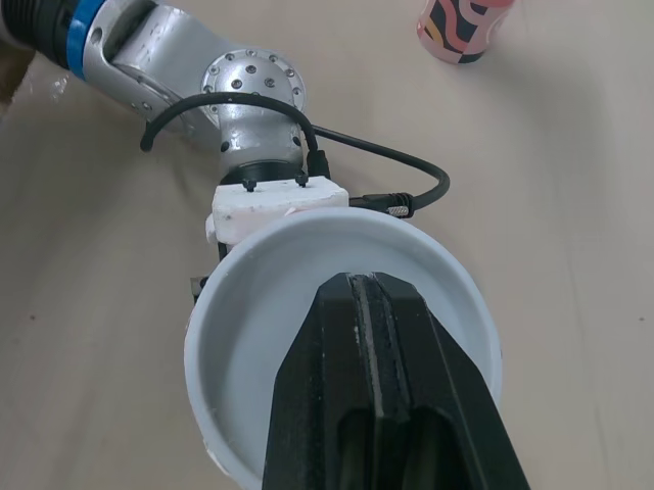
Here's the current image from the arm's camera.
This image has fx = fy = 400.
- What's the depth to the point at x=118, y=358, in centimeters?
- 20.4 cm
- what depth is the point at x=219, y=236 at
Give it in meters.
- 0.137 m
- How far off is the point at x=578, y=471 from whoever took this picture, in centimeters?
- 22.0 cm
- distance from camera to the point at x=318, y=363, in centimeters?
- 6.3 cm
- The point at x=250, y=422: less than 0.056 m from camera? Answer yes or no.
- no
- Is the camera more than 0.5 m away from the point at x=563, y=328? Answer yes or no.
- no
